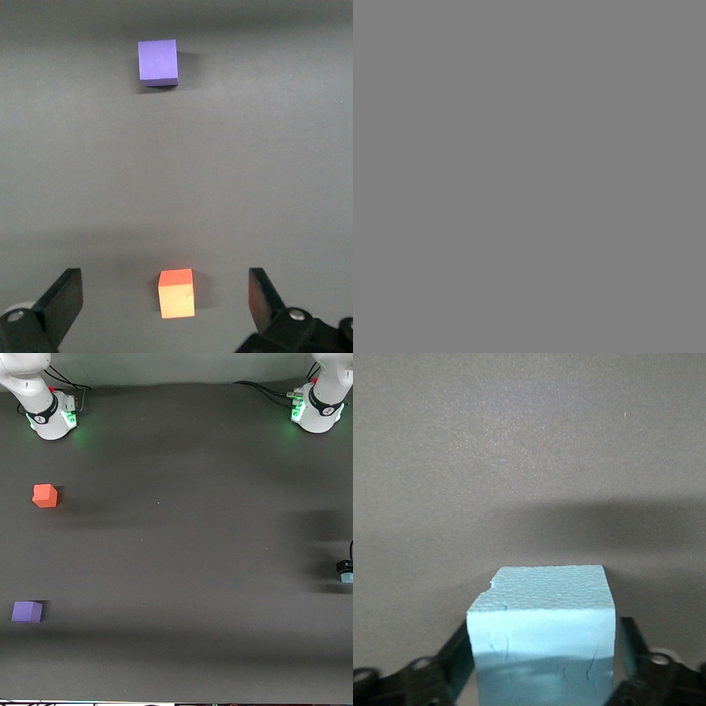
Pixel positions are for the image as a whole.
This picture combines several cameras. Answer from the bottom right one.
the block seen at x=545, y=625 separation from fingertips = 6.5 centimetres.
